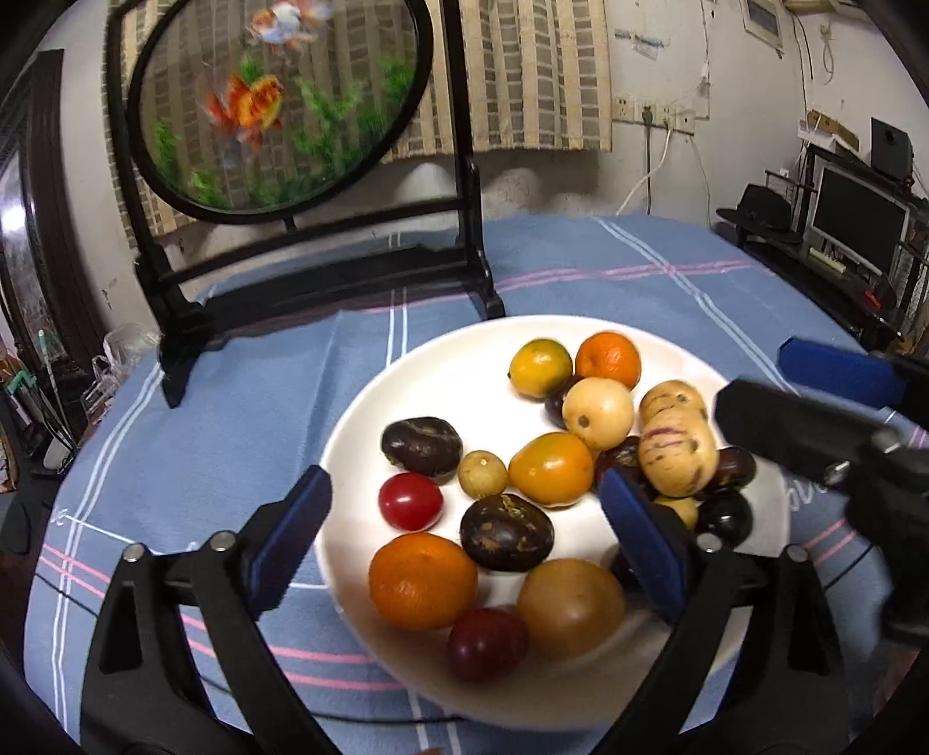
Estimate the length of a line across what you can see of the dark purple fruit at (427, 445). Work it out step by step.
True size: about 4.3 cm
Endpoints: (383, 432), (461, 456)
Size in pixels = sqrt((461 - 383)^2 + (456 - 432)^2) = 82 px
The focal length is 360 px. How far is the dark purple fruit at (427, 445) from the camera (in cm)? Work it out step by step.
Distance = focal length * true size / size in pixels = 360 * 4.3 / 82 = 18.9 cm
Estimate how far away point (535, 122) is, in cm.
66.4
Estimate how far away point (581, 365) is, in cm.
22.0
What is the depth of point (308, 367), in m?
0.288
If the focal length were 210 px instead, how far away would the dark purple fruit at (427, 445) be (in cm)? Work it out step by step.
Distance = focal length * true size / size in pixels = 210 * 4.3 / 82 = 11.0 cm
